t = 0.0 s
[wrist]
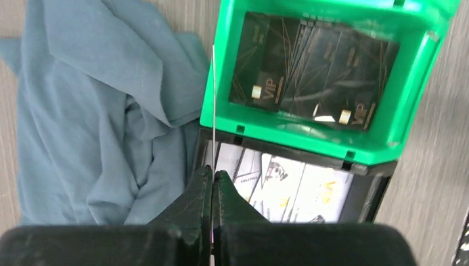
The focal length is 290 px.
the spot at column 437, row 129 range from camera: 29 cm
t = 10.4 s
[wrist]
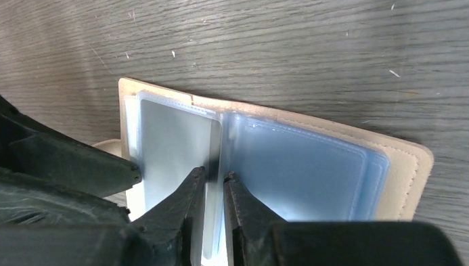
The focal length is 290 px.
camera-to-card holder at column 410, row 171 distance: 11 cm
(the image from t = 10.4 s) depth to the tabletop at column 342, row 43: 11 cm
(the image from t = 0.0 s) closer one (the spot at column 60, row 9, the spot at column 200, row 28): the spot at column 60, row 9
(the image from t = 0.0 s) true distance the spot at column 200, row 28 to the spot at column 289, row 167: 17 cm
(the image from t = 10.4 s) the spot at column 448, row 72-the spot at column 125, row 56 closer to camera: the spot at column 448, row 72
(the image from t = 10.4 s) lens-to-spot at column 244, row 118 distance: 14 cm
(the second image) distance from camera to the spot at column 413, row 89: 10 cm
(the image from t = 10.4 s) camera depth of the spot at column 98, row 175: 17 cm
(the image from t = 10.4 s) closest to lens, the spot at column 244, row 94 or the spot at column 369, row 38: the spot at column 369, row 38
